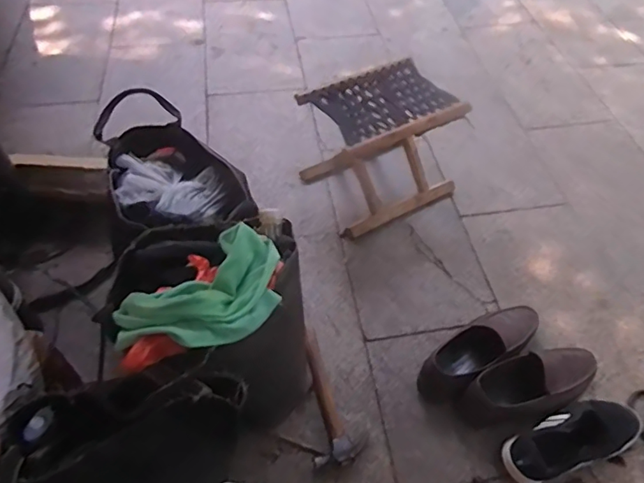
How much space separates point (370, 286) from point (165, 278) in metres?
0.438

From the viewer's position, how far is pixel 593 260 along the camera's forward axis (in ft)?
3.602

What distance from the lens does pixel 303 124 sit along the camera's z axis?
1415mm

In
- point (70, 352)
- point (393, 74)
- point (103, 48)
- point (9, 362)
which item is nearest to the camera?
point (9, 362)

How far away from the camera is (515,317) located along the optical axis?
3.161ft

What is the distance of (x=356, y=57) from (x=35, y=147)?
958mm

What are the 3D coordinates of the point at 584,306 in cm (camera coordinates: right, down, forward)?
(55.3, 13.8, 103.1)

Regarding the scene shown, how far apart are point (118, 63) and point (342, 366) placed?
1.302m

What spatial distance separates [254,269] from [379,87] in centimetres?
55.1

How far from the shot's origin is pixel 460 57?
5.382 feet

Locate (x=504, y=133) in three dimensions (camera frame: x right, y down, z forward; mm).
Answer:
(498, -293, 1362)

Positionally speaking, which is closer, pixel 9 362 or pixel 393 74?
pixel 9 362

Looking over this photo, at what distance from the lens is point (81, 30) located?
71.99 inches

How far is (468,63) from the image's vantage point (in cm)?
161.5

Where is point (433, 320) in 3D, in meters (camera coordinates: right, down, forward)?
(0.227, 0.161, 1.012)

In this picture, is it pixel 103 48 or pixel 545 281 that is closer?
pixel 545 281

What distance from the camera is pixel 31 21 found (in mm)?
1928

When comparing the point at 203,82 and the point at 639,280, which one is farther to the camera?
the point at 203,82

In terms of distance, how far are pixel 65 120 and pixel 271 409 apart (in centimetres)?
113.9

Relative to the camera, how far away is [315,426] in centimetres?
89.7

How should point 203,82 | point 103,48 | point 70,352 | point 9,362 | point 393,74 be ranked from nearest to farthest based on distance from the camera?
point 9,362
point 70,352
point 393,74
point 203,82
point 103,48

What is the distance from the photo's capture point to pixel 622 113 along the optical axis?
1429mm

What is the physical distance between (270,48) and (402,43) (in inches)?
17.33
